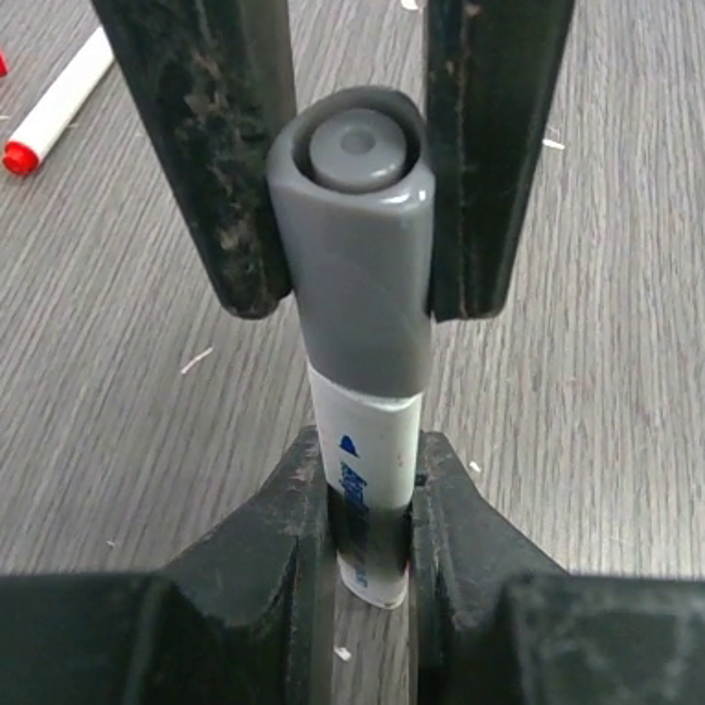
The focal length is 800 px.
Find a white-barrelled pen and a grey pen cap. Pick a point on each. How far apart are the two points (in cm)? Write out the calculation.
White-barrelled pen: at (48, 118), depth ≈ 22.4 cm
Grey pen cap: at (352, 183), depth ≈ 5.9 cm
Offset in the image plane ≈ 10.7 cm
Depth offset = 22.4 - 5.9 = 16.5 cm
Distance = √(offset in the image plane² + depth offset²) = √(10.7² + 16.5²) = 19.7 cm
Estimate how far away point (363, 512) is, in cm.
11.0
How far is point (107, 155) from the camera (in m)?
0.23
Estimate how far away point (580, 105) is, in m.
0.25
